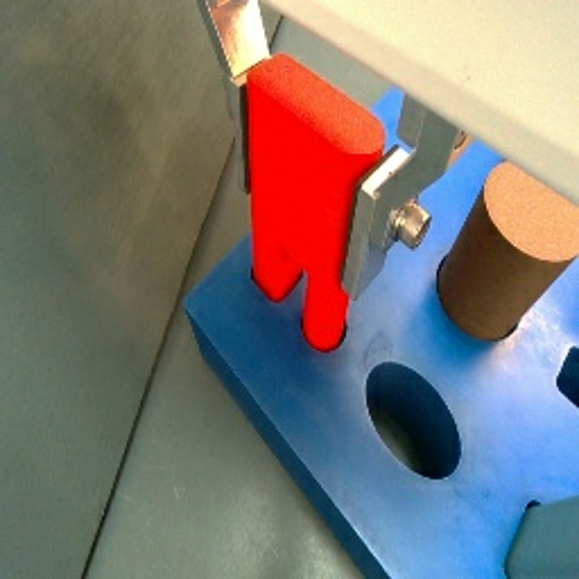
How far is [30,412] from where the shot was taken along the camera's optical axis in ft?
0.537

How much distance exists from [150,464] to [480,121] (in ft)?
0.647

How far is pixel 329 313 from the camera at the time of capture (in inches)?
5.98

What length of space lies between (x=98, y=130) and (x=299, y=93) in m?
0.146

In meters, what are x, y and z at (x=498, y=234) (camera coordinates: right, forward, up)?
(0.083, 0.135, 0.017)

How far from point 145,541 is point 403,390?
0.145 meters

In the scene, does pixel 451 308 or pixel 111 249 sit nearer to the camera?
pixel 451 308

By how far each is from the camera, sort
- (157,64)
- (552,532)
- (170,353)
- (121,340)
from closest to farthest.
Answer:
(552,532), (121,340), (170,353), (157,64)

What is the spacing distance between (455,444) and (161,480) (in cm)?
15.0

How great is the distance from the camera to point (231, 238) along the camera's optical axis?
25.8 centimetres

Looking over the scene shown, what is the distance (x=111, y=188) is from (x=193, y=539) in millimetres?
154

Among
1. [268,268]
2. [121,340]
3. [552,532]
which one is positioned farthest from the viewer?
[121,340]

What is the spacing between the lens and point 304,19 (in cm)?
8.0

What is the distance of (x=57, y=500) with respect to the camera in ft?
0.546

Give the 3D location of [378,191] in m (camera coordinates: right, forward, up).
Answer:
(0.028, 0.101, 0.022)

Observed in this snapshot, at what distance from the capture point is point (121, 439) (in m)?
0.191

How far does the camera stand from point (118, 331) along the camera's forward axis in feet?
0.652

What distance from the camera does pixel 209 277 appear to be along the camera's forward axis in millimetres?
186

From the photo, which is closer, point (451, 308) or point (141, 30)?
point (451, 308)

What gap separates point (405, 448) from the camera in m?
0.198

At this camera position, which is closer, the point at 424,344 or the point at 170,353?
the point at 424,344

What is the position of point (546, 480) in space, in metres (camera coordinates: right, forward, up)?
(0.109, 0.145, -0.059)

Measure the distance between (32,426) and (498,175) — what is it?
0.732 feet
